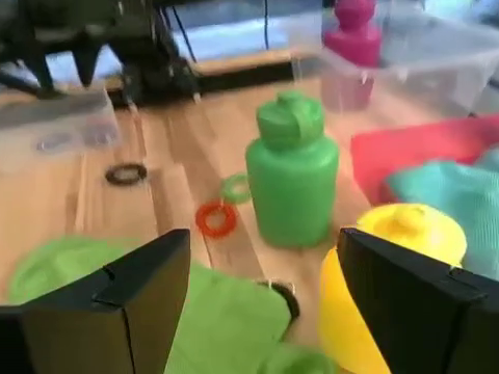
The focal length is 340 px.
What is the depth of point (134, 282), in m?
0.068
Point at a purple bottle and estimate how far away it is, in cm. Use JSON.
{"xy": [351, 41], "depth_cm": 43.2}
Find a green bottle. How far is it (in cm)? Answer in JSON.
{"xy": [293, 154], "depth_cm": 26.5}
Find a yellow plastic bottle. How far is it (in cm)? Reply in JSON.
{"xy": [412, 224], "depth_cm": 16.6}
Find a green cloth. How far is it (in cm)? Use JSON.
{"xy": [236, 315], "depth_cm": 29.7}
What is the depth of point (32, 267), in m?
0.372
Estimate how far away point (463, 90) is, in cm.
41.7
